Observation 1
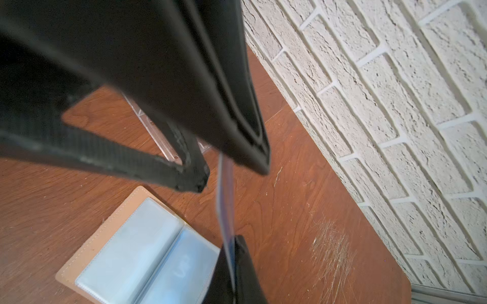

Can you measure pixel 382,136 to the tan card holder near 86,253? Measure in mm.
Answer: 516 mm
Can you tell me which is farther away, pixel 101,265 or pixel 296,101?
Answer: Pixel 296,101
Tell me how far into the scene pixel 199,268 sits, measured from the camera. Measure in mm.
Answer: 203 mm
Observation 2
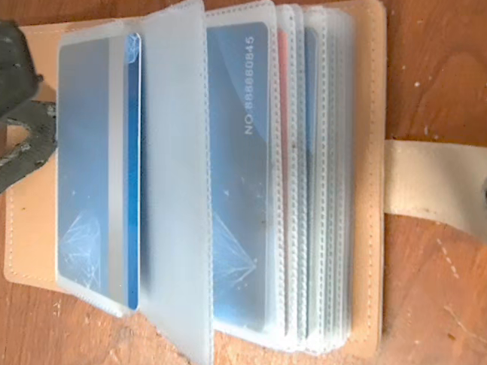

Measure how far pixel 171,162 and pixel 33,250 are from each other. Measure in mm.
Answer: 100 mm
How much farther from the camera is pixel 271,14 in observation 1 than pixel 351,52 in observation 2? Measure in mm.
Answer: 222 mm
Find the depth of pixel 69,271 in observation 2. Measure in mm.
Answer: 194 mm
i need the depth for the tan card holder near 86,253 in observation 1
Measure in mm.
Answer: 175 mm
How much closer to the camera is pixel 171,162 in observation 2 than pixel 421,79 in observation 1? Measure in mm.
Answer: 128 mm
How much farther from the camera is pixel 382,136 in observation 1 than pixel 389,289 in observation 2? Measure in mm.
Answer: 193 mm
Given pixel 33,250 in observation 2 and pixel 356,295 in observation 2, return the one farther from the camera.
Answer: Pixel 33,250 in observation 2
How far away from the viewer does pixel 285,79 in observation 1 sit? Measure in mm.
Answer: 425 mm
